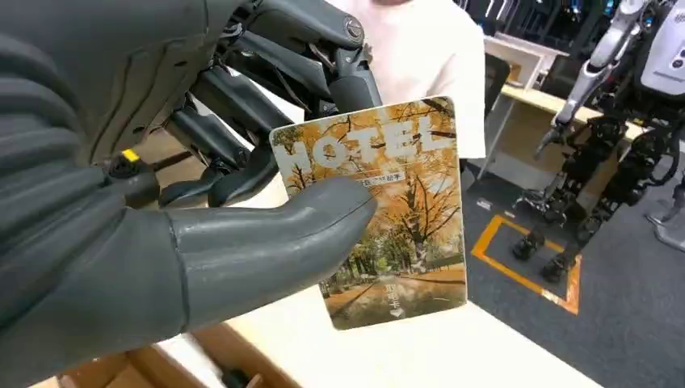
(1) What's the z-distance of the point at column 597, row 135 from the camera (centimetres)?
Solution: 167.4
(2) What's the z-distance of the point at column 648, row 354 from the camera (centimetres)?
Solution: 165.7
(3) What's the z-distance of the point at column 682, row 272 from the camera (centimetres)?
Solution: 236.4
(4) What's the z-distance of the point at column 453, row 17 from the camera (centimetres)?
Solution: 65.4
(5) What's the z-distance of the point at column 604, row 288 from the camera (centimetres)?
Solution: 203.4
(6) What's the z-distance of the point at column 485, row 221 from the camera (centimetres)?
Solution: 241.6
